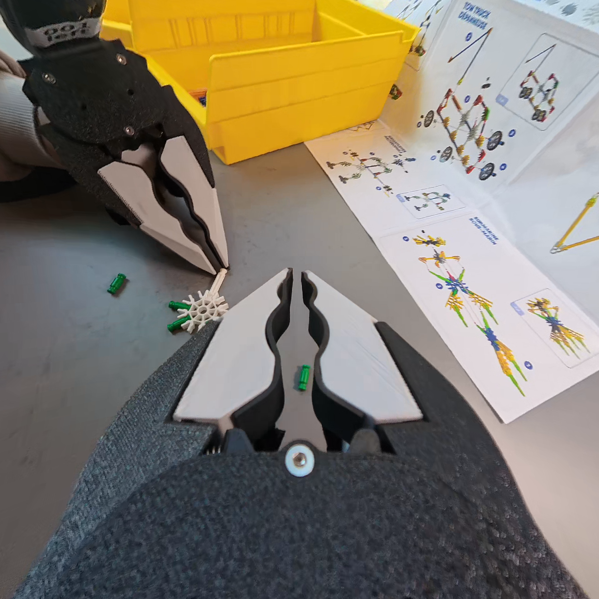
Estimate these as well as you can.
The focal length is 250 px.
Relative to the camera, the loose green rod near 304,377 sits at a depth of 18 cm.
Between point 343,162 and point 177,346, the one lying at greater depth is point 343,162.
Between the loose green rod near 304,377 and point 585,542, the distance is 19 cm.
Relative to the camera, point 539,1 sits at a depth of 23 cm.
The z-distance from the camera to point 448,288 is 24 cm.
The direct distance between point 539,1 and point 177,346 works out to 43 cm.
